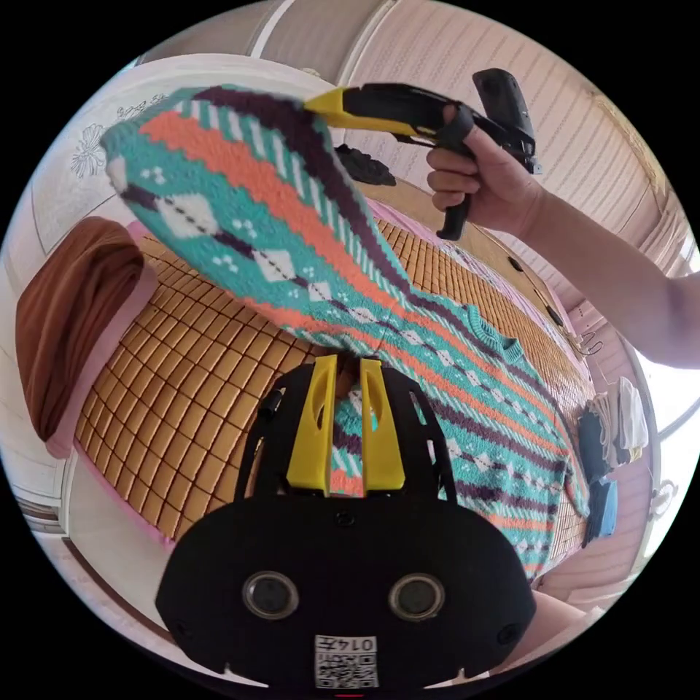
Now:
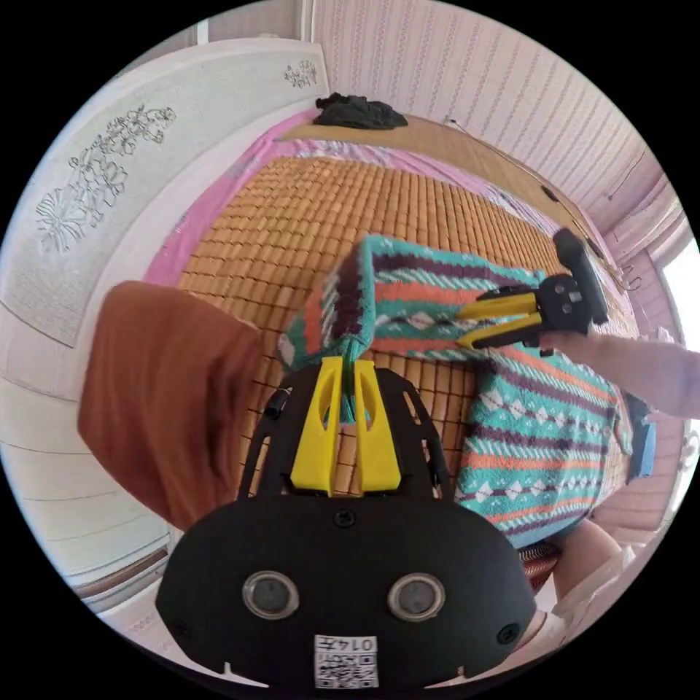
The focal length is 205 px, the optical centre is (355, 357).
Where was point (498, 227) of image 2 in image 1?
[438, 269]
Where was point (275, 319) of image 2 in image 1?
[187, 284]
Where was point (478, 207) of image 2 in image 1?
[423, 250]
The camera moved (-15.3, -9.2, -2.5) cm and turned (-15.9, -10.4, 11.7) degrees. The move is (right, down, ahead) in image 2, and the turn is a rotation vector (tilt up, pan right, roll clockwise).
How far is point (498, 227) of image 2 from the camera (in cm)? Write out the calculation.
Match in image 1: (438, 269)
Lens distortion: too large to triangulate
Estimated depth ≈ 46.1 cm
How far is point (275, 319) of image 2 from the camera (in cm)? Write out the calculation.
Match in image 1: (187, 284)
Lens distortion: too large to triangulate
Estimated depth ≈ 33.2 cm
